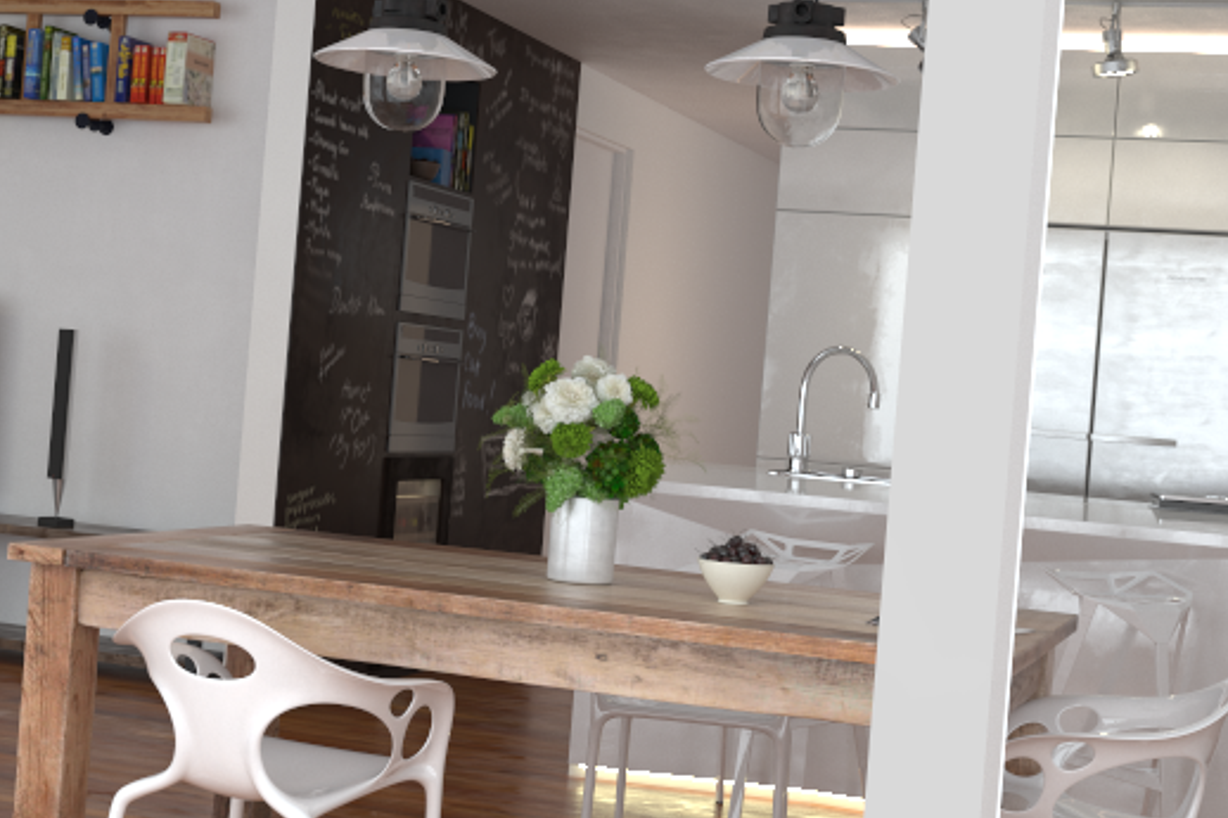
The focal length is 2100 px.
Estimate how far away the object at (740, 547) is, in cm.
395.5
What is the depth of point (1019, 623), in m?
3.796
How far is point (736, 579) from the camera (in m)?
3.916
